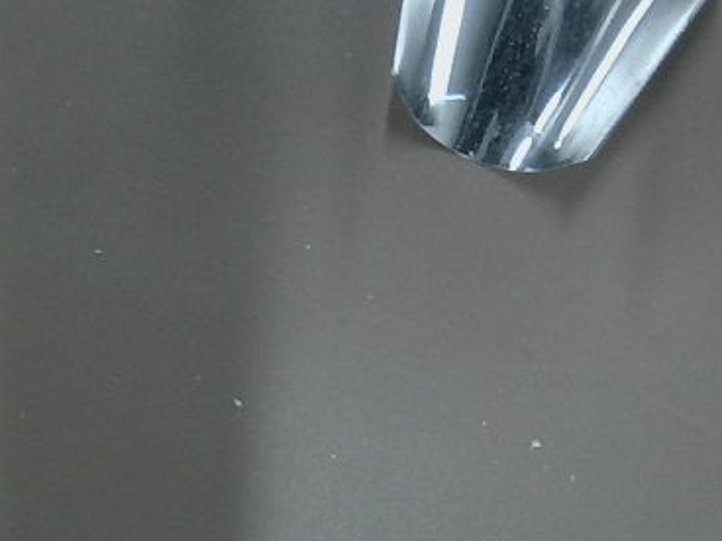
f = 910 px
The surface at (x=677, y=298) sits 11.9 inches from the camera.
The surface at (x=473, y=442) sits 12.1 inches from the camera.
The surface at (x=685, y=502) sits 12.0 inches from the camera.
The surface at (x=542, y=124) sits 11.1 inches from the camera.
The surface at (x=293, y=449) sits 12.2 inches from the camera.
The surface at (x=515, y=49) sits 11.0 inches from the camera.
